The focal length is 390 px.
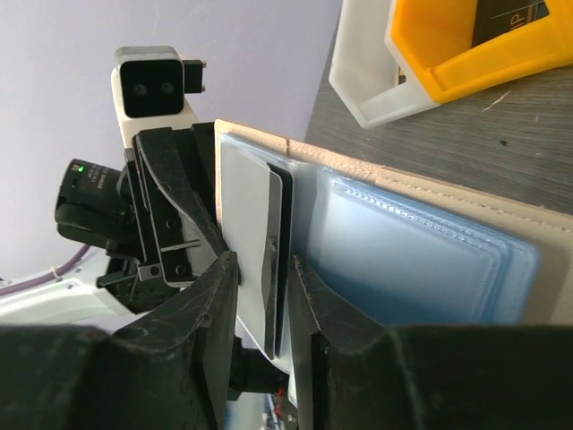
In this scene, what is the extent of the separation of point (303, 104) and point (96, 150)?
40.1 centimetres

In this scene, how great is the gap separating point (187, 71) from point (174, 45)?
471mm

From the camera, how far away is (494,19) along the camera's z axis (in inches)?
11.37

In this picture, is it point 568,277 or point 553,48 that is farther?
point 553,48

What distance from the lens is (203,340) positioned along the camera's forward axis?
0.073 meters

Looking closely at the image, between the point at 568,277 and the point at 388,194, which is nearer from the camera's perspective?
the point at 568,277

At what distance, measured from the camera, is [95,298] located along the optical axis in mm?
369

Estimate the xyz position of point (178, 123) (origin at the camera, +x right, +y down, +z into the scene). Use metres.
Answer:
(-0.078, -0.066, 0.275)

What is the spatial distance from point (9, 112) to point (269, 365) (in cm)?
61.0

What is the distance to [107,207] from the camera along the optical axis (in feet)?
1.000

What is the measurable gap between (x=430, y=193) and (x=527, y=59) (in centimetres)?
18.1

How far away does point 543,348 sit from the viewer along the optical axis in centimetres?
3.4

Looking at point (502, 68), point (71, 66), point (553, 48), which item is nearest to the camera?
point (553, 48)

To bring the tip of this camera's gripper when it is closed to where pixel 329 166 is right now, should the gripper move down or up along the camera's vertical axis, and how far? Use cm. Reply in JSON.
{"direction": "up", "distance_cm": 3.4}

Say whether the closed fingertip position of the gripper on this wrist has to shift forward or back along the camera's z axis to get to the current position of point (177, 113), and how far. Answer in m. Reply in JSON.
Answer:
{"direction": "forward", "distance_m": 0.126}

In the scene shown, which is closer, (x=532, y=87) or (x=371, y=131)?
(x=532, y=87)

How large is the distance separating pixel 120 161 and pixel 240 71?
11.04 inches

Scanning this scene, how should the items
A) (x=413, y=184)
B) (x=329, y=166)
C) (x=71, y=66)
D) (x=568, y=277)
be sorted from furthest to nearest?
(x=71, y=66)
(x=329, y=166)
(x=413, y=184)
(x=568, y=277)

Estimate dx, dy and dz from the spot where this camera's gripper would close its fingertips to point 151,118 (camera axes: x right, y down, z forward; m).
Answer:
(-0.085, -0.084, 0.116)

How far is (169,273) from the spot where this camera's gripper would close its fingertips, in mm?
111

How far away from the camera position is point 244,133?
0.543 ft

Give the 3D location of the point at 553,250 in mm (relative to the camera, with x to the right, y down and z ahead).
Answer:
(58, 8, 85)

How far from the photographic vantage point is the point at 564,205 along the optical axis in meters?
0.231

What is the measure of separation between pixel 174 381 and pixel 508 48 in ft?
0.872

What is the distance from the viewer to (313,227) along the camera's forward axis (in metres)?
0.139

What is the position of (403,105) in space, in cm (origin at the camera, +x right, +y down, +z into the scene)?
(10.3, -9.7, 34.7)

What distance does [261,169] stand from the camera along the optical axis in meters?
0.148
